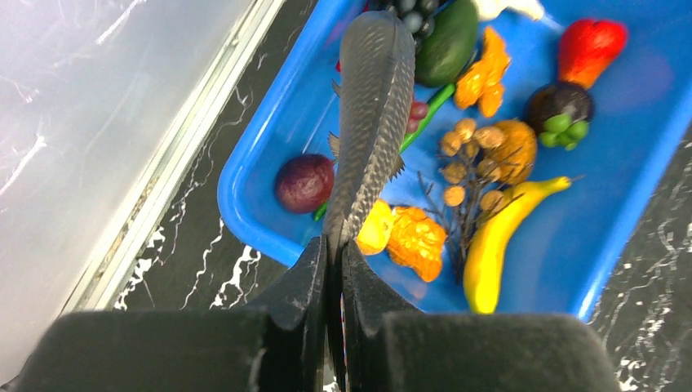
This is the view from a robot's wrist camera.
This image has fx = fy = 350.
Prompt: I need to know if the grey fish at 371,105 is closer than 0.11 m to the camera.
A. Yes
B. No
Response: B. No

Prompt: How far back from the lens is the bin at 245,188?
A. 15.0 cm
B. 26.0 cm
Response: B. 26.0 cm

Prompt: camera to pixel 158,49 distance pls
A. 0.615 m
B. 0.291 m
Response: B. 0.291 m

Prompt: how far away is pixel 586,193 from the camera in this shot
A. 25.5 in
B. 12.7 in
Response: B. 12.7 in

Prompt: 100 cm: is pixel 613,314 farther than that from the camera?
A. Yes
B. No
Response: B. No

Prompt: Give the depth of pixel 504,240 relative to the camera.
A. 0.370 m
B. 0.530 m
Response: A. 0.370 m

